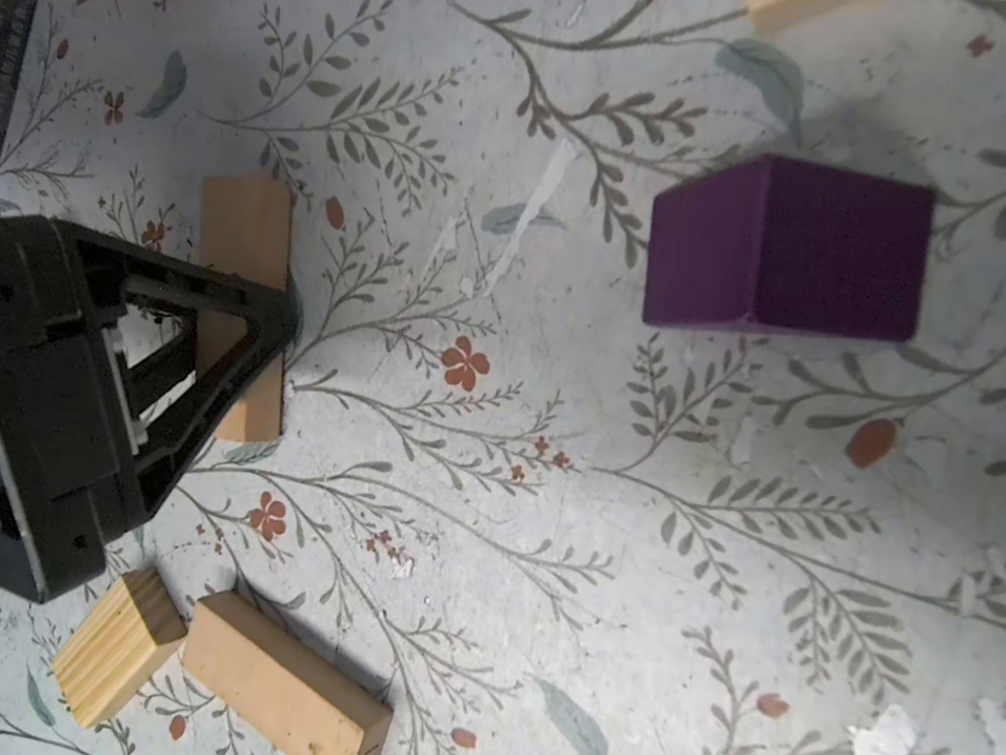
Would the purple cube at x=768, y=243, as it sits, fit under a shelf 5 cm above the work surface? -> Yes
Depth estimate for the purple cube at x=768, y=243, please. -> Around 13.2 cm
